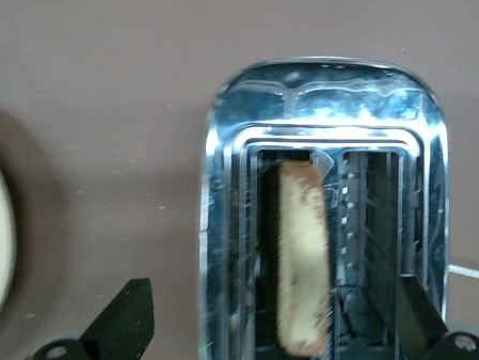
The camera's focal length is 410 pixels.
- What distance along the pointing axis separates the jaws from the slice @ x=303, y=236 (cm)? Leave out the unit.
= 4.5
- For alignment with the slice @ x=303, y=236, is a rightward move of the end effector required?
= Yes
